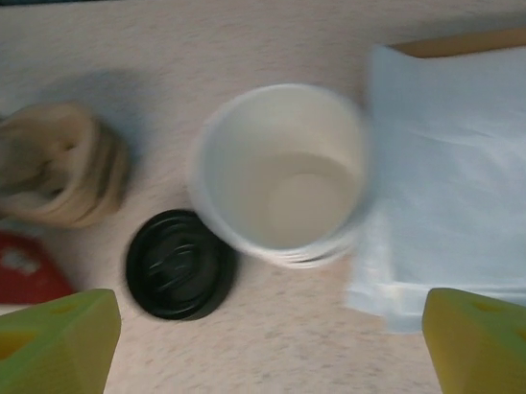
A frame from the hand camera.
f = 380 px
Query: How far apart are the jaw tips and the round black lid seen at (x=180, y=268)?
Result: 24.3 centimeters
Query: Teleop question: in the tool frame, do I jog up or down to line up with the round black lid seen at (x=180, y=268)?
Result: down
